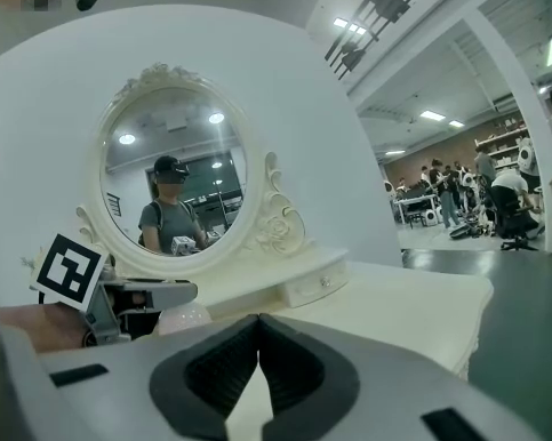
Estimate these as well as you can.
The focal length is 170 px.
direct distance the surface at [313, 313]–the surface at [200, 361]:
32.6 cm
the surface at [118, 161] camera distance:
40.0 cm
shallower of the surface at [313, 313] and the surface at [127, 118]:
the surface at [313, 313]
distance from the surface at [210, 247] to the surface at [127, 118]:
51.5 cm
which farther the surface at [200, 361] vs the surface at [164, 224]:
the surface at [164, 224]
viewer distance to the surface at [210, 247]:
43.1 cm
